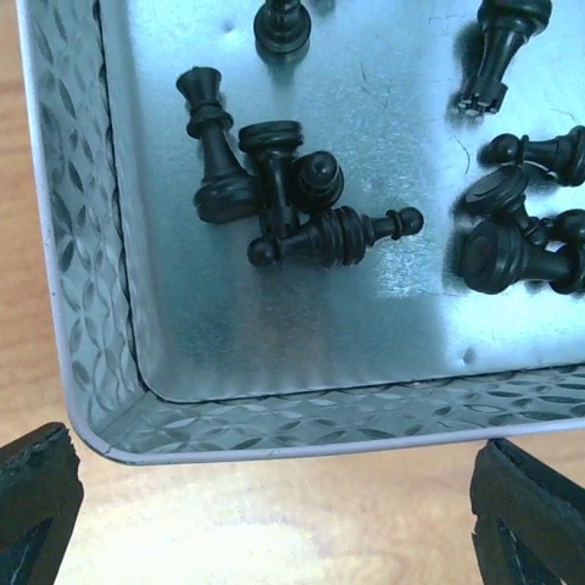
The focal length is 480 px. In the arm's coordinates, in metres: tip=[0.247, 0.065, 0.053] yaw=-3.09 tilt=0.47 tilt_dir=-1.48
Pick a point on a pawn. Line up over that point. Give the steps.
Pawn: at (567, 157)
Going straight down, the gripper lands at: (281, 426)
Gap right in the picture: about 0.077 m
Gap up in the picture: about 0.066 m
Picture right, in the arm's axes = (cos(yaw), sin(yaw)) = (cos(-3.09), sin(-3.09)) = (-0.999, -0.052)
Picture up, in the arm's axes = (-sin(yaw), cos(yaw)) = (0.052, -0.999)
Move = gap right * picture right + gap up * picture up = 0.077 * (-0.999, -0.052) + 0.066 * (0.052, -0.999) = (-0.073, -0.070) m
Goal = tip + move = (0.247, 0.065) + (-0.073, -0.070) = (0.174, -0.005) m
Distance to move = sqrt((-0.073)^2 + (-0.070)^2) = 0.101 m
Already lined up (within 0.02 m)? 0.101 >= 0.02, so no
